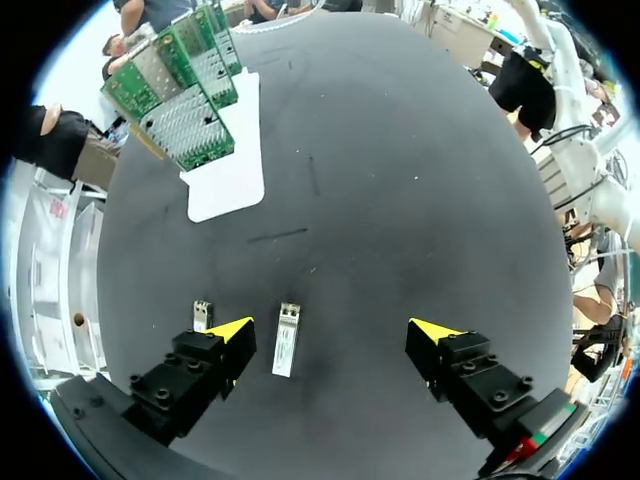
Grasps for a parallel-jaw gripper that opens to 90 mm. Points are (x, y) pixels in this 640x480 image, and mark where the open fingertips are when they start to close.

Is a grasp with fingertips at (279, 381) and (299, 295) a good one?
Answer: Yes

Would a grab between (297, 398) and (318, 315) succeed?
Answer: No

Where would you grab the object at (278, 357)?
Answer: [[277, 382], [299, 292]]

